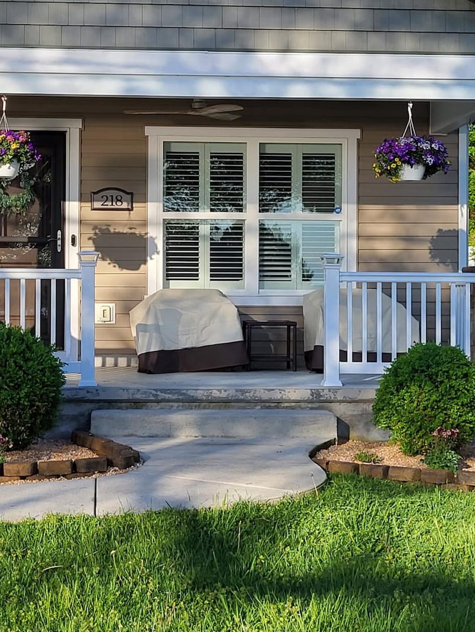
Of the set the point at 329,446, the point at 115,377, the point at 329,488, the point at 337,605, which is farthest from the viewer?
the point at 115,377

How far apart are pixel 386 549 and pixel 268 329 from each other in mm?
4303

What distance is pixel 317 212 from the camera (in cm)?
789

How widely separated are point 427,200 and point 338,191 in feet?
2.67

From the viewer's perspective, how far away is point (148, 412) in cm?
579

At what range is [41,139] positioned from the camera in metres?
7.71

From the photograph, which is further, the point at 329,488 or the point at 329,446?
the point at 329,446

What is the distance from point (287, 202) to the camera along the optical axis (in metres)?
7.88

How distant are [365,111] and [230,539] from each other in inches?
206

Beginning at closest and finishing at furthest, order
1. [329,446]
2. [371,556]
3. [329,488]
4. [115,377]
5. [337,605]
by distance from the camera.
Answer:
[337,605], [371,556], [329,488], [329,446], [115,377]

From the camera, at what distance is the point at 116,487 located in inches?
169

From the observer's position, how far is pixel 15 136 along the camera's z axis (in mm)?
6224

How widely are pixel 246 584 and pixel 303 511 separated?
2.83 feet

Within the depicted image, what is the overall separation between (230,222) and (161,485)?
3907mm

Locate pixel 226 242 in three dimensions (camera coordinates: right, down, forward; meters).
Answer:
(-0.10, -0.67, 7.85)

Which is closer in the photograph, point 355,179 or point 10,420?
point 10,420

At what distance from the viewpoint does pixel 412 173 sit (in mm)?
6548

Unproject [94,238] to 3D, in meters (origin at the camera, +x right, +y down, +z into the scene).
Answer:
(-1.29, -0.70, 7.71)

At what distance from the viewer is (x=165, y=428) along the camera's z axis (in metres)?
5.74

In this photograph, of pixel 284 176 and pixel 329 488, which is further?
pixel 284 176

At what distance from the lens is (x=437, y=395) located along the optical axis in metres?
5.07

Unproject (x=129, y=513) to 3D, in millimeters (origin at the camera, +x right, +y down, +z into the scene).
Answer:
(-481, 881, 3837)

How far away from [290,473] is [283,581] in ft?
4.94
